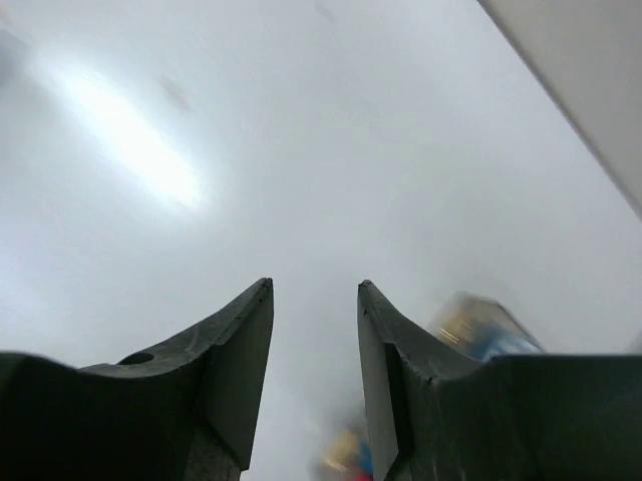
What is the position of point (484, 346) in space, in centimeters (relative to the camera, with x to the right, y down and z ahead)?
(13.7, 9.6, 34.7)

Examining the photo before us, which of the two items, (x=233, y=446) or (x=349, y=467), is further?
(x=349, y=467)

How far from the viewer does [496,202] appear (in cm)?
42.1

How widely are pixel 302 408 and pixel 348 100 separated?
0.998ft

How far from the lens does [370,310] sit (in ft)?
0.362

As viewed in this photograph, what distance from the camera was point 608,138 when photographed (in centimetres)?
42.5

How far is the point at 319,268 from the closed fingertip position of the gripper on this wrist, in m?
0.234

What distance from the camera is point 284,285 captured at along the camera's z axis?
37.6 cm

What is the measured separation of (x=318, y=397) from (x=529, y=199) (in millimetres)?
307

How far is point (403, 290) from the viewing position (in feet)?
1.317

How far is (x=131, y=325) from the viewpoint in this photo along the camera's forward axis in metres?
0.349

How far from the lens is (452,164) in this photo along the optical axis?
0.410 metres

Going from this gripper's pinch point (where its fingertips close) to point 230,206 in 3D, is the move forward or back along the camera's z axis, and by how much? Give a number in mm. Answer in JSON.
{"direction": "forward", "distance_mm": 216}

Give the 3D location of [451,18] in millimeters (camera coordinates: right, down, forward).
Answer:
(127, -228, 406)

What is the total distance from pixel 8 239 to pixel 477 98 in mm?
461

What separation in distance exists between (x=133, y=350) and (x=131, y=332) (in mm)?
16

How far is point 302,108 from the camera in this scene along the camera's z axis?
14.82 inches

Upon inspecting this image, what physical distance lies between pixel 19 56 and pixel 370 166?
12.52 inches

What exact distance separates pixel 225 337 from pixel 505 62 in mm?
445

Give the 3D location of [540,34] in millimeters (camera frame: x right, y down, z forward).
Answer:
(215, -208, 398)

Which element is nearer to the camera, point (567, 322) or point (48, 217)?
point (48, 217)

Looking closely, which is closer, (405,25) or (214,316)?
(214,316)

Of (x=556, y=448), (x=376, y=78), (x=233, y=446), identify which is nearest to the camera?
(x=556, y=448)

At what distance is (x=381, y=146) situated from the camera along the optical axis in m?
0.394

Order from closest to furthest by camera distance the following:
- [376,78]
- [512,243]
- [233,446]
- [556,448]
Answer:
[556,448], [233,446], [376,78], [512,243]

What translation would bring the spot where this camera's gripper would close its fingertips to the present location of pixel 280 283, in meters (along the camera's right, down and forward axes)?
(-0.041, 0.024, 0.227)

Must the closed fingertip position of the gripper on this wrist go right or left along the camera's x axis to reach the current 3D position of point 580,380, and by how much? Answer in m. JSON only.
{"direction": "right", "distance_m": 0.027}
